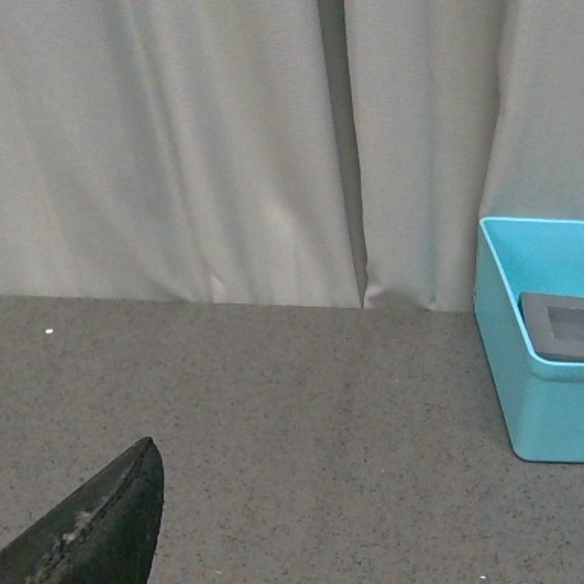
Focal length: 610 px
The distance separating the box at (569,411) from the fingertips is three hundred sixty-four millimetres.
